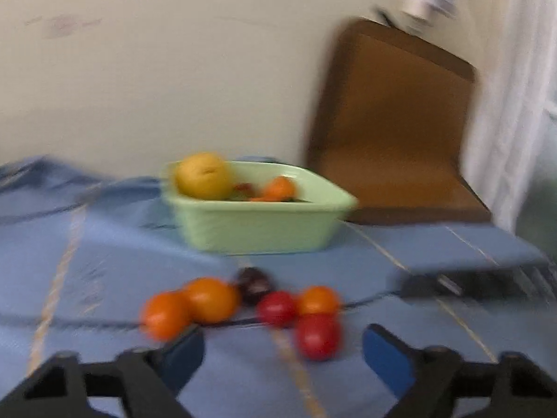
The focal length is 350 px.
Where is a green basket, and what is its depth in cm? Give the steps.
Location: (227, 227)
Edge pixels: (172, 207), (353, 207)
Size in the image = 353 - 172 = 181 px
Physical size ≈ 15.8 cm
Depth = focal length × physical size / size in the image = 350 × 15.8 / 181 = 30.6 cm
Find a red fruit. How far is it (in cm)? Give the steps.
Location: (276, 309)
Edge pixels: (257, 309), (296, 309)
Size in the image = 296 - 257 = 39 px
Physical size ≈ 2.5 cm
Depth = focal length × physical size / size in the image = 350 × 2.5 / 39 = 22.4 cm
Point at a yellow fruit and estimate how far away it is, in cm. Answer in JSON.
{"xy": [204, 174], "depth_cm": 35.1}
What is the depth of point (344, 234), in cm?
38.0
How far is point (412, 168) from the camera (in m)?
0.576
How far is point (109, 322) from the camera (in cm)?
19.9
